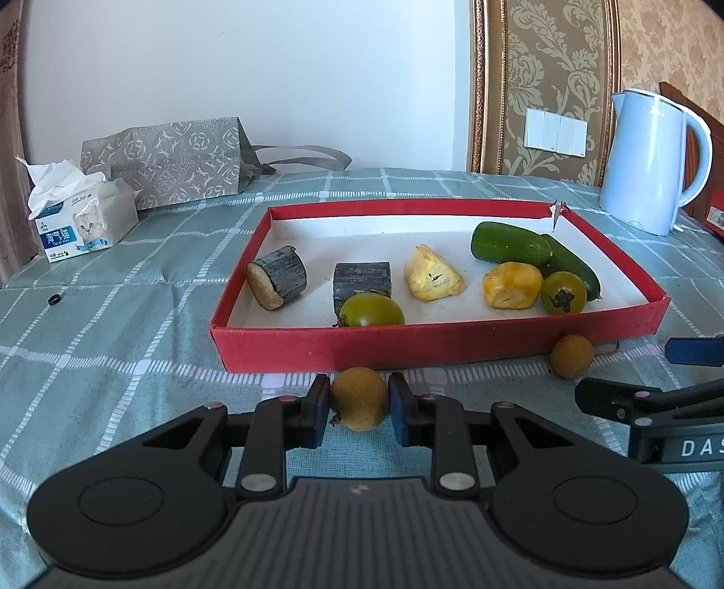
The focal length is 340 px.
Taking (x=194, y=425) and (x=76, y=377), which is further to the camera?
(x=76, y=377)

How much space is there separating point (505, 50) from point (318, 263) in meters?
0.62

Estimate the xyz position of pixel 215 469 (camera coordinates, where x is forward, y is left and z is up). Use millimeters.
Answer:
(74, 37, -43)

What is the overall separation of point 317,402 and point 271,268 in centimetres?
12.1

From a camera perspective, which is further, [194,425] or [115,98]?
[115,98]

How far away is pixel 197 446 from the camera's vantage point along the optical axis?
0.227 ft

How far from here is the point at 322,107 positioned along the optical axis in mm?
656

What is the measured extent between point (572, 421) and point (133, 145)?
601 mm

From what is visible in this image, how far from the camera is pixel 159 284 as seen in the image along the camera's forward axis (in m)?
0.26

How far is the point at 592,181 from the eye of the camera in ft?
2.15

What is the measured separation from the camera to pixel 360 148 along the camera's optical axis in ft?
2.34

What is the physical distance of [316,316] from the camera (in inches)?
8.76

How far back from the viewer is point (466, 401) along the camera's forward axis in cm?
16.6

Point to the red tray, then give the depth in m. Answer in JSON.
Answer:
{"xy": [435, 342], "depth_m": 0.172}

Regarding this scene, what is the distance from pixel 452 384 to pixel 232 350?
0.12m

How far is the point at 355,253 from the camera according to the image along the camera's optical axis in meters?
0.29

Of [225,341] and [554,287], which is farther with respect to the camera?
[554,287]

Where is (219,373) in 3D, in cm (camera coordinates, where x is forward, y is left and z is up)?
(18.2, 8.1, -4.1)
